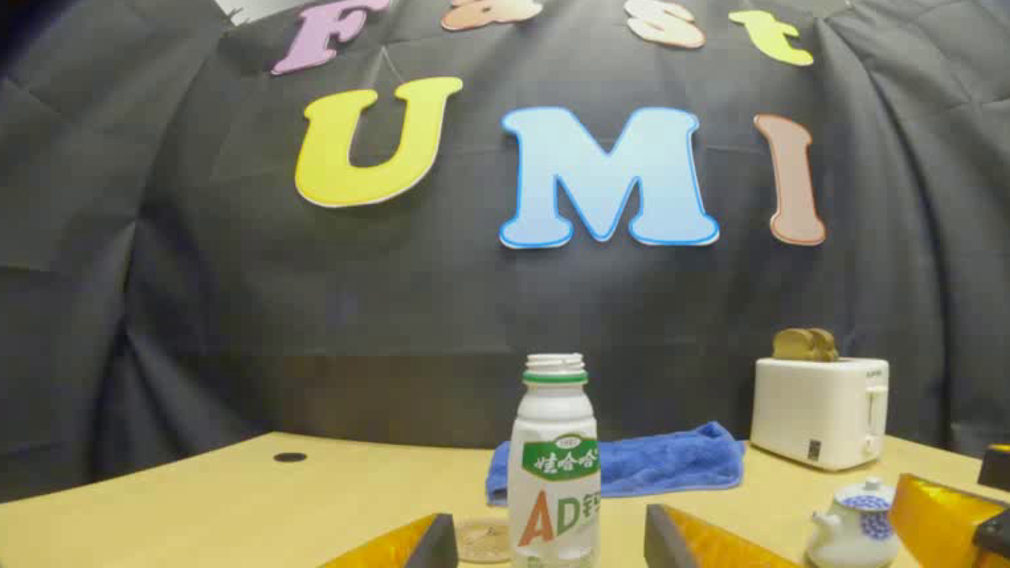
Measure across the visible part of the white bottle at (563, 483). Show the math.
Real size ≈ 5.6 cm
Edge pixels: (508, 483), (600, 483)
Size in the image = 600 - 508 = 92 px
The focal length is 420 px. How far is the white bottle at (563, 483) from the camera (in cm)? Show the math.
Distance from the camera = focal length · real size / size in the image = 420 · 5.6 / 92 = 25.6 cm
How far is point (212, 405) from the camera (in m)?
0.69
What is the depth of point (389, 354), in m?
0.69
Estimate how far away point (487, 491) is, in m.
0.48
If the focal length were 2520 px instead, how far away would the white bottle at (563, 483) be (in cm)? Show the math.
Distance from the camera = focal length · real size / size in the image = 2520 · 5.6 / 92 = 153.4 cm
